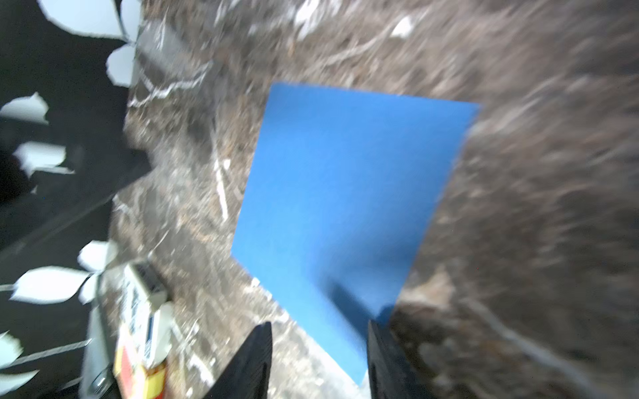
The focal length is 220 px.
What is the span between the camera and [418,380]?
6.2cm

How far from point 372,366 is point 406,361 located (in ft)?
0.062

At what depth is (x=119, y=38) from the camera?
0.385 metres

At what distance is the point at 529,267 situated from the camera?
0.228 feet

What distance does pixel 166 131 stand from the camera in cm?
26.5

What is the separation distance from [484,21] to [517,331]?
9.8 centimetres

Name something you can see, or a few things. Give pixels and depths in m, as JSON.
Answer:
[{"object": "paper", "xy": [345, 190], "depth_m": 0.110}]

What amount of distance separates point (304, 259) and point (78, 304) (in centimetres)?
65.2

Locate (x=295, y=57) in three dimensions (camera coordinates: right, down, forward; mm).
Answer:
(-13, -84, 136)

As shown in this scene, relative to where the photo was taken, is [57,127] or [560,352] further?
[57,127]

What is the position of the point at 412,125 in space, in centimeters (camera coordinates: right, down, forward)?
(4.0, -3.1, 9.2)

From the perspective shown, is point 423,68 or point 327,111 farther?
point 327,111

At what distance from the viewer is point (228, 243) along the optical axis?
0.175m

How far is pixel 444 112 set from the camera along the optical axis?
0.085 metres

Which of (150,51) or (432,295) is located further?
(150,51)

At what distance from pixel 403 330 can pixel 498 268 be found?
41mm

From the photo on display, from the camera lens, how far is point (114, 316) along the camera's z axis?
38.4 cm

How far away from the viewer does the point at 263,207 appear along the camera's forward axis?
0.149 meters
